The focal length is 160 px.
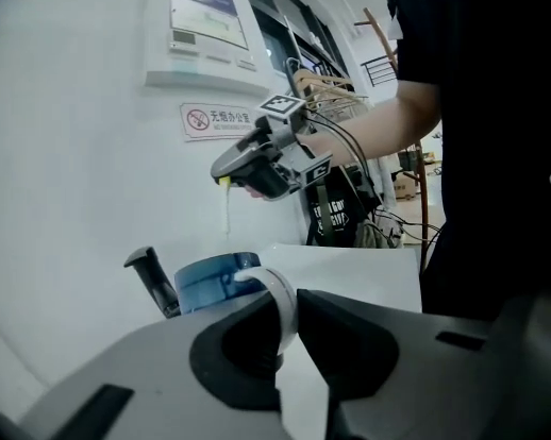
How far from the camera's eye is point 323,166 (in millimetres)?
220

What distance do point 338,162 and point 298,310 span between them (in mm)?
238

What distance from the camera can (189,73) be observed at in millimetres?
291

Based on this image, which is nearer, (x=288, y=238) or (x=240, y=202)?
(x=240, y=202)

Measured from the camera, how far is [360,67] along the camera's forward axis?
2.68m

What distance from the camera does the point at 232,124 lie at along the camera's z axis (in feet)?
1.45

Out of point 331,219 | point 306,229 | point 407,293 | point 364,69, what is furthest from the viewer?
point 364,69

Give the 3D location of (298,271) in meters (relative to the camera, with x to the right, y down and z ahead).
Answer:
(0.052, 0.121, 0.364)

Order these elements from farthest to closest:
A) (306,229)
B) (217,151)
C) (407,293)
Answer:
(306,229) → (217,151) → (407,293)

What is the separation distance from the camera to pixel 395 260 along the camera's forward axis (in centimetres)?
27.3

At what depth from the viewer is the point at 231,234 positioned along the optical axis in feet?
1.44

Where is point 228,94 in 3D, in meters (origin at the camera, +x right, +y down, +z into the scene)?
(-0.160, -0.408, 0.426)

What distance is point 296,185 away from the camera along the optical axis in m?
0.26

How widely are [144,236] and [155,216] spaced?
49 mm

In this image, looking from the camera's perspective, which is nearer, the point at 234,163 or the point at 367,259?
the point at 234,163

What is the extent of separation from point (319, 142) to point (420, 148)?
608mm

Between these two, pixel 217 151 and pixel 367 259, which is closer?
pixel 367 259

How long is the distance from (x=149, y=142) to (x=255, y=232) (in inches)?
14.62

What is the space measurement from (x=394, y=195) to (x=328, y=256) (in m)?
0.94

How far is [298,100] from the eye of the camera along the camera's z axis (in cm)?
22.1

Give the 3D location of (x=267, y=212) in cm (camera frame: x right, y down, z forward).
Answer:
(-2.7, -2.7, 53.8)

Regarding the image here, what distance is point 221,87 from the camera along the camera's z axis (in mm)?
400

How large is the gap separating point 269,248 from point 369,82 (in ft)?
16.34
